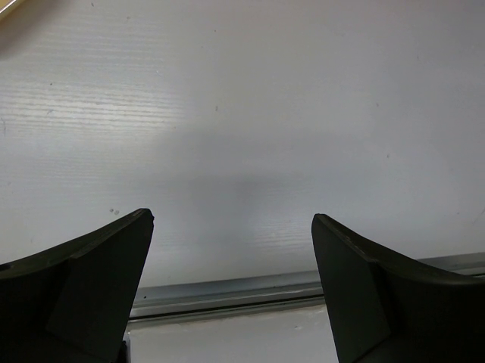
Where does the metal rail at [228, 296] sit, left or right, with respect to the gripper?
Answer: left
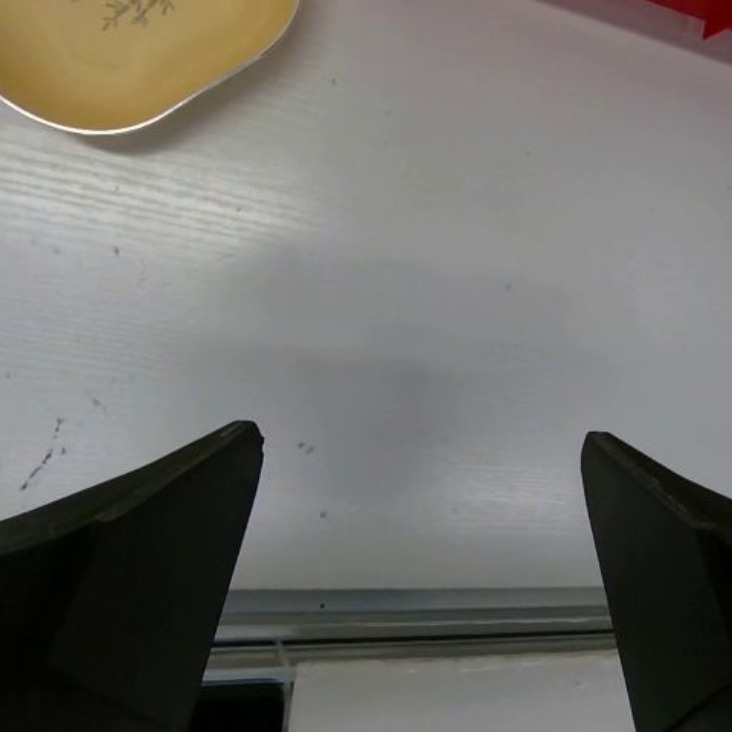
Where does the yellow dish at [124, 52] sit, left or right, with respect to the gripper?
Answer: left
